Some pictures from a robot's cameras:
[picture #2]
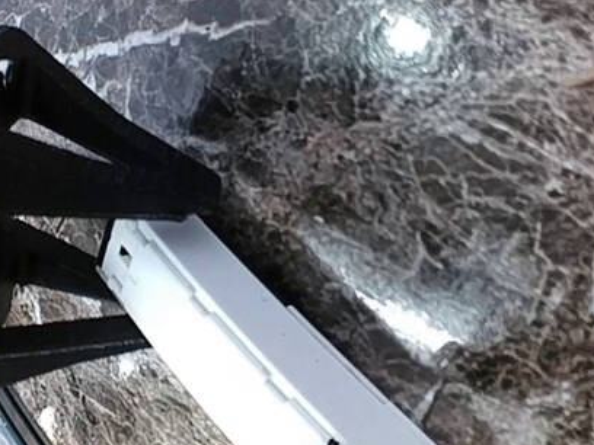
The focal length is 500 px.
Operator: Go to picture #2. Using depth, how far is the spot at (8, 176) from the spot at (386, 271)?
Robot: 82 mm.
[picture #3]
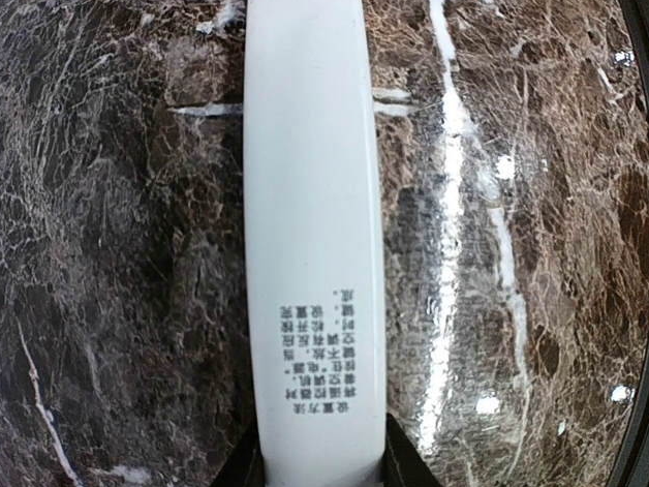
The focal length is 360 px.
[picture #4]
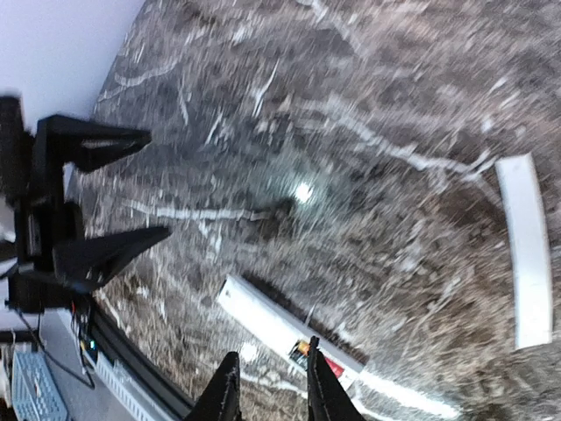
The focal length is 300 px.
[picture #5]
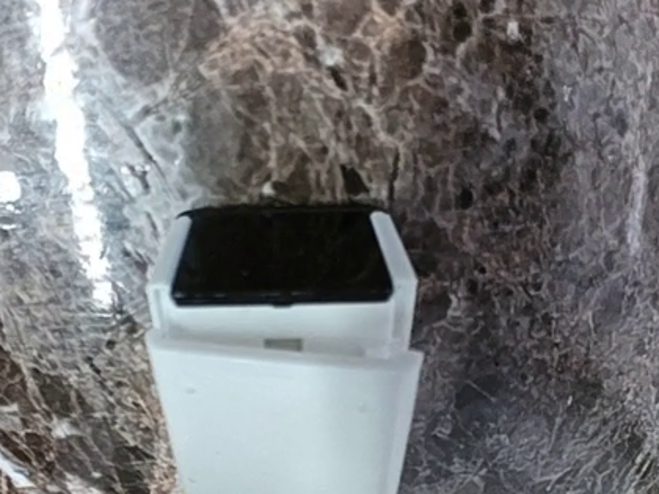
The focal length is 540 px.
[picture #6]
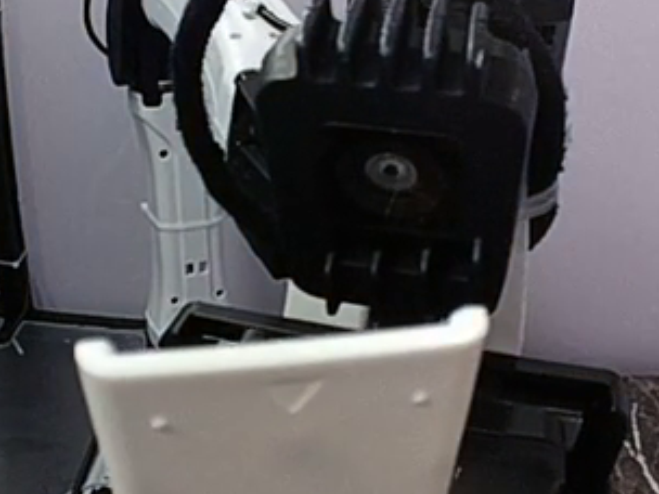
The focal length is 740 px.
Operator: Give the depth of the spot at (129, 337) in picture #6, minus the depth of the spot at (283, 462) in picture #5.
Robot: 739 mm.
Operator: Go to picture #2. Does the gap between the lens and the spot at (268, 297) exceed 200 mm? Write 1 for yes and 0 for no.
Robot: 0
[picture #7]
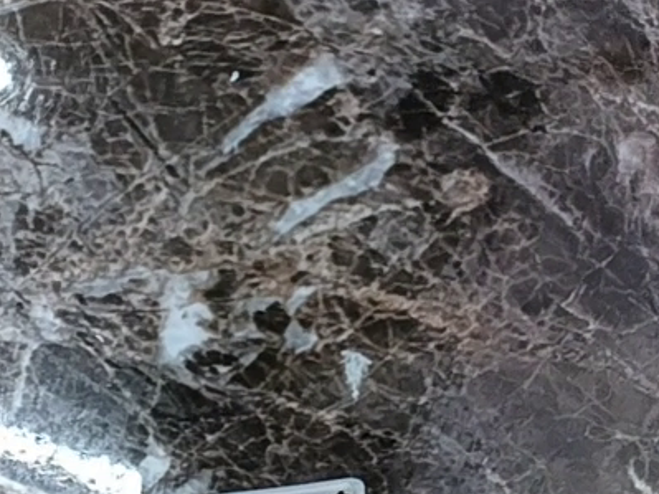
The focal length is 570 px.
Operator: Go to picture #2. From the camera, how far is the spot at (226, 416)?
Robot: 109 mm.
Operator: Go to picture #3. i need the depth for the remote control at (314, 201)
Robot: 70 mm.
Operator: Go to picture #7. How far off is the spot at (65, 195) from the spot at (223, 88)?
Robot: 32 mm.
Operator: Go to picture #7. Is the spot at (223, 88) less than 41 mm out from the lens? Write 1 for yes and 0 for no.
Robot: 0
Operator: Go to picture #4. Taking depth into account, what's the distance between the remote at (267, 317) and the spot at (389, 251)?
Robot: 118 mm.
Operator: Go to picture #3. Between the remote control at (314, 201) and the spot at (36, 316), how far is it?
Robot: 108 mm.
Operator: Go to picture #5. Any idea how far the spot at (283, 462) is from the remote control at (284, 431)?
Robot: 5 mm.
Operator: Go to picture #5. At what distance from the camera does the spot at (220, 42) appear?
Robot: 65 mm.
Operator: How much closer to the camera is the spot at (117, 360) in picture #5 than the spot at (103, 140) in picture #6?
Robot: 650 mm.
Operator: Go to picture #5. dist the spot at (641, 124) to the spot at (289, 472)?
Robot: 74 mm.
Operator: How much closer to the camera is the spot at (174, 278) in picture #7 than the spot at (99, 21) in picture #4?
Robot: 447 mm.
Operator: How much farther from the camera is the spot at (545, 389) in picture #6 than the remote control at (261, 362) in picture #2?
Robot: 47 mm.
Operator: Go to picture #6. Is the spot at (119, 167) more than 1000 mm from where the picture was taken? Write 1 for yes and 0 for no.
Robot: 0
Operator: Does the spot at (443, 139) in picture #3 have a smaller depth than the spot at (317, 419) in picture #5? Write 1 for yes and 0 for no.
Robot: 0
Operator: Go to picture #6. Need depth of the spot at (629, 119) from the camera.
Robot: 722 mm.
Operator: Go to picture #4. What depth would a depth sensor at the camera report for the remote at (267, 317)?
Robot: 251 mm.
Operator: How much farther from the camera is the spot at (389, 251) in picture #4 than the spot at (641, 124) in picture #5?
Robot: 155 mm.
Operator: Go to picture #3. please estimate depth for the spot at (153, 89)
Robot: 96 mm.
